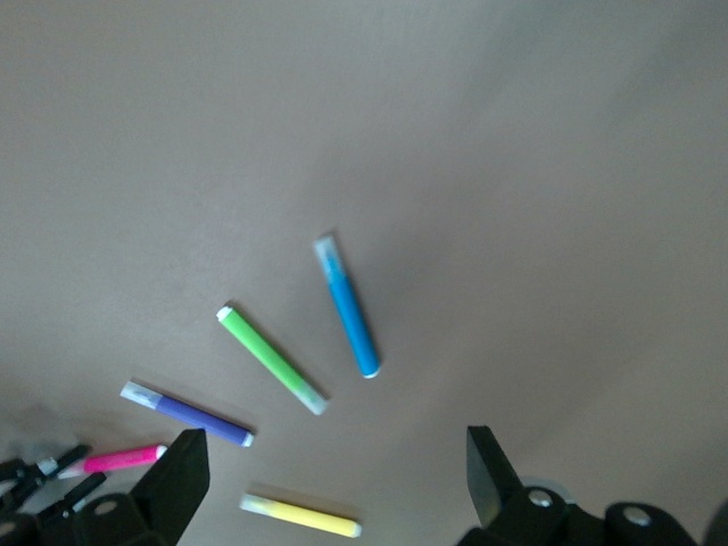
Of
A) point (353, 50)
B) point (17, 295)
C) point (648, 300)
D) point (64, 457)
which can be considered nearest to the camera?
point (353, 50)

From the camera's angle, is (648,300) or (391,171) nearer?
(391,171)

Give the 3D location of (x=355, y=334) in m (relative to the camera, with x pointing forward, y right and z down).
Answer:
(0.372, -0.010, 0.051)

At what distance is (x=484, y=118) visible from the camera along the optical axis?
11.86 inches

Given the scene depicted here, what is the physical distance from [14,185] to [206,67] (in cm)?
19.3

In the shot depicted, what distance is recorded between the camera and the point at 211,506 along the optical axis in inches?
19.60

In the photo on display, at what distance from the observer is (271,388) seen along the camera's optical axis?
16.41 inches

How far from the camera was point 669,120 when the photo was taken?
0.29m

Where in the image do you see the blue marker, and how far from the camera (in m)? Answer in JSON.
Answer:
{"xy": [350, 307], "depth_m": 0.363}

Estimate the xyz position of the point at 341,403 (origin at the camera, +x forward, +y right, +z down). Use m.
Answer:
(0.419, -0.024, 0.122)

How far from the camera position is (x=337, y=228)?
343 mm

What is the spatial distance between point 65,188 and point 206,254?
121 millimetres

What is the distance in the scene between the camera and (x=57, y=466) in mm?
477

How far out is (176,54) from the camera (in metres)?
0.30

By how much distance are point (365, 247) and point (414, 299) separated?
61 millimetres

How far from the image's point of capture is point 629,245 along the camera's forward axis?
0.33 metres

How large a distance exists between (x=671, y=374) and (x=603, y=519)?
347 mm

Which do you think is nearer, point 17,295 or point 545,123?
point 545,123
